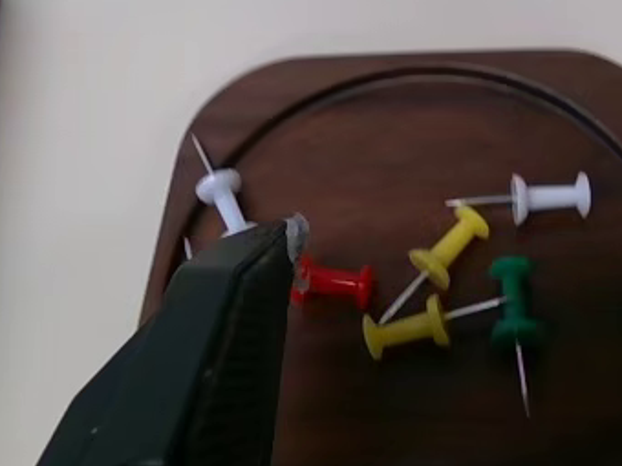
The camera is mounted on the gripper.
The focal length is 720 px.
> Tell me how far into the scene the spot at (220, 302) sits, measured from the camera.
The camera is 7.4 centimeters from the spot at (220, 302).
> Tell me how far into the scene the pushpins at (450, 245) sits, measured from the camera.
The camera is 12.0 centimeters from the pushpins at (450, 245).
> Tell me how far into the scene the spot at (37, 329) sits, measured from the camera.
The camera is 14.1 centimeters from the spot at (37, 329).
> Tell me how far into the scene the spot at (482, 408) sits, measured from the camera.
The camera is 10.9 centimeters from the spot at (482, 408).
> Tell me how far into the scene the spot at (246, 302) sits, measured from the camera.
The camera is 7.7 centimeters from the spot at (246, 302).
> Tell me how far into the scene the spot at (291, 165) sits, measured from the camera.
The camera is 13.5 centimeters from the spot at (291, 165).
